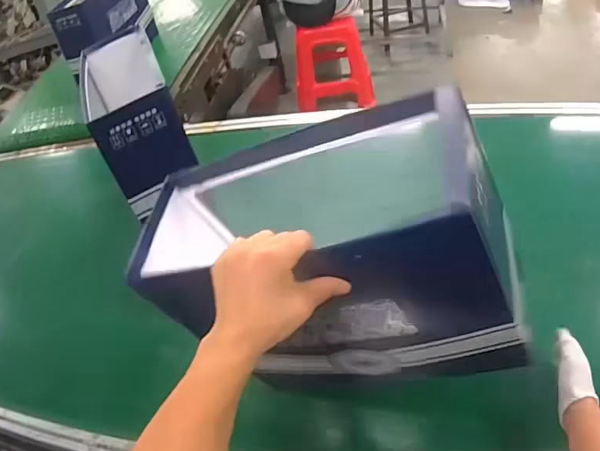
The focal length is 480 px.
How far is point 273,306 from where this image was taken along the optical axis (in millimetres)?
372

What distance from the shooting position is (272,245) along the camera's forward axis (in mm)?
385

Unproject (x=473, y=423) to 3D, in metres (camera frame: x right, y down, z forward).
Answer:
(0.287, 0.341, 0.726)

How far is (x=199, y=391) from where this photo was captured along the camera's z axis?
1.148 ft

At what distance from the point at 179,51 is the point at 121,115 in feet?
2.838

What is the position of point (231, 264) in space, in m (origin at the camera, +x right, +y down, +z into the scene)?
(-0.056, 0.031, 0.387)

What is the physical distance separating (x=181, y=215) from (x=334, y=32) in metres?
1.743

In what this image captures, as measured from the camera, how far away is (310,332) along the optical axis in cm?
52.8

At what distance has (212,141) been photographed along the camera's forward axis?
126.7 cm

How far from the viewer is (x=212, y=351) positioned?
366mm

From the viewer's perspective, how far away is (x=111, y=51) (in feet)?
3.216

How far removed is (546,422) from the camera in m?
0.667

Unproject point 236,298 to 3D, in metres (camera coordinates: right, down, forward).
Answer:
(-0.051, 0.057, 0.372)

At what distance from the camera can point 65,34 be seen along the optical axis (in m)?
1.311
